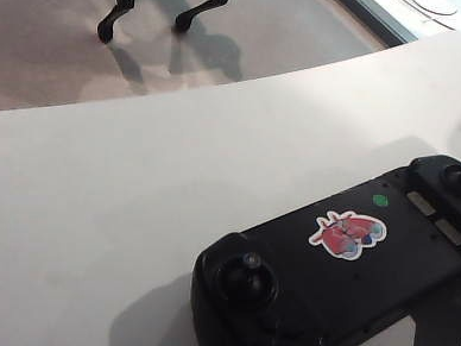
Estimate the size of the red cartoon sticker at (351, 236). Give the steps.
Real span ~ 3.6 cm
Edges: (318, 227), (376, 243)
Apparent span = sqrt((376 - 318)**2 + (243 - 227)**2) = 60 px
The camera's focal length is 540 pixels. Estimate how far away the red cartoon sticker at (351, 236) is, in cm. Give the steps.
Depth = focal length * real span / apparent span = 540 * 3.6 / 60 = 32.4 cm
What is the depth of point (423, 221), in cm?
34.6
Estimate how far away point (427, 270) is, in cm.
31.7
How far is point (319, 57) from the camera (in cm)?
168.4
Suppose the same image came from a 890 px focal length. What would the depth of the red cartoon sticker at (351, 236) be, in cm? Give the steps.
Depth = focal length * real span / apparent span = 890 * 3.6 / 60 = 53.4 cm
